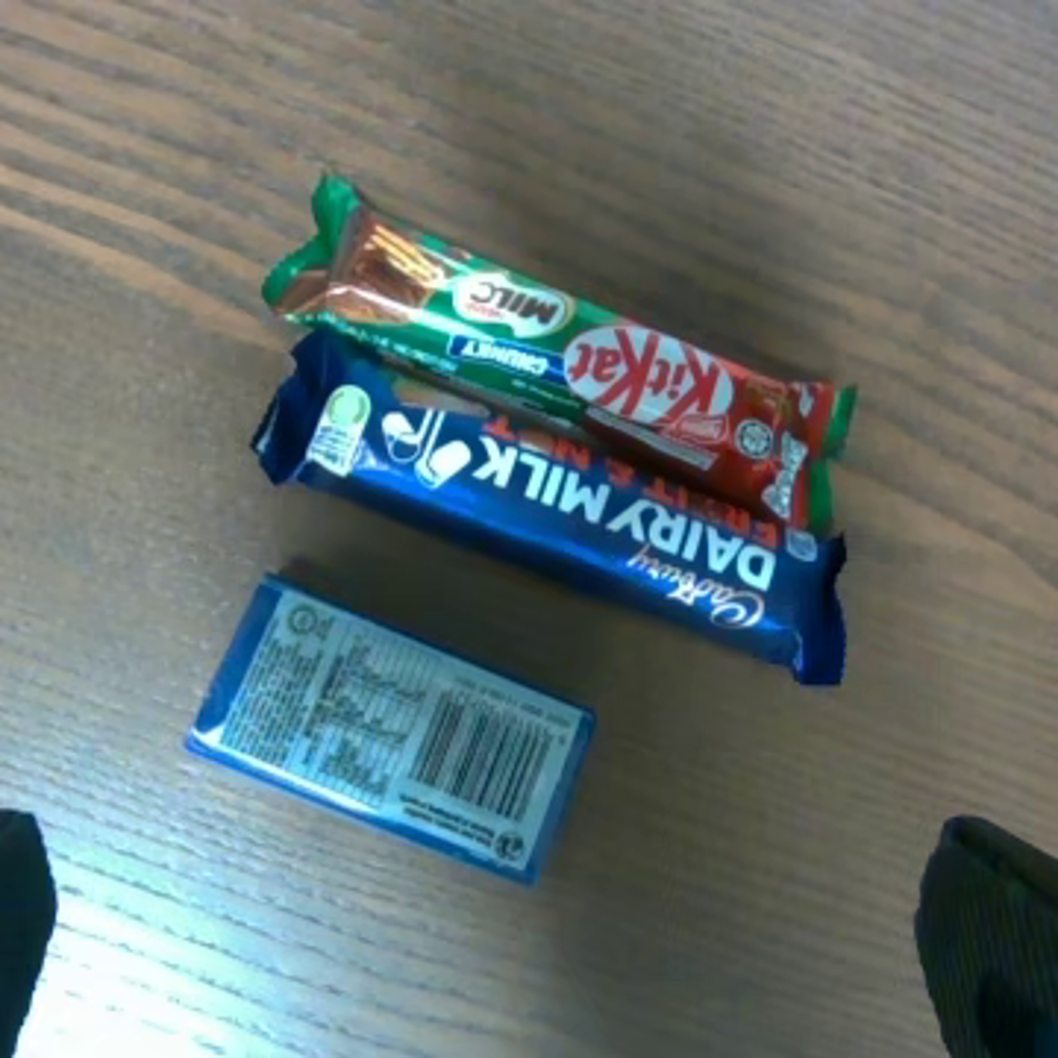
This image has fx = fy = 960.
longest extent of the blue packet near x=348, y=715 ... 0.076 m.
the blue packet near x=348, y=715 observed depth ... 0.194 m.
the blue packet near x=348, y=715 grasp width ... 0.036 m.
